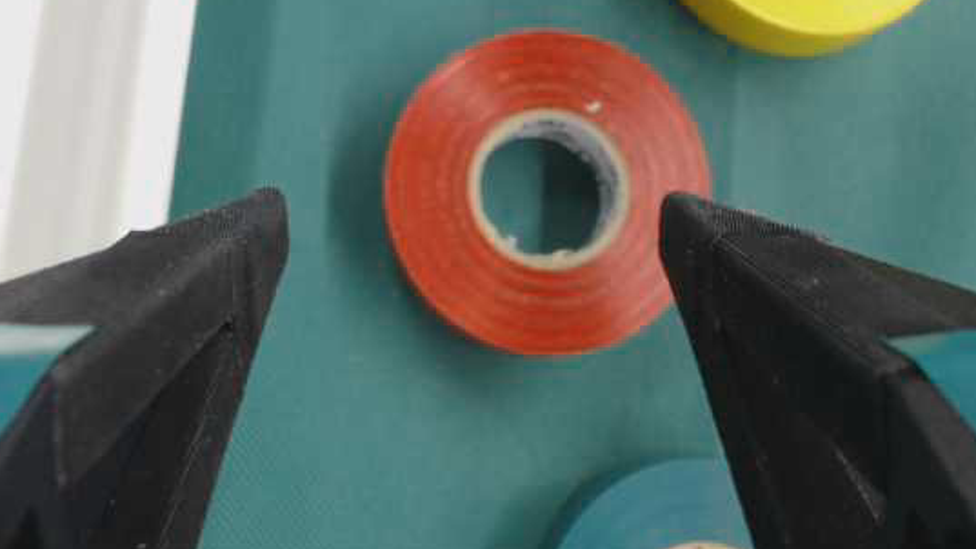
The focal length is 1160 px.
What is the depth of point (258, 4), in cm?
27.6
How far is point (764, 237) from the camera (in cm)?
13.2
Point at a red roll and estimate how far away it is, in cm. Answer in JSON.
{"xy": [567, 88], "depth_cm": 26.2}
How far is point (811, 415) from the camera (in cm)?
11.5
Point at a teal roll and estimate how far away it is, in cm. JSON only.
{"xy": [669, 511], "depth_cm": 24.8}
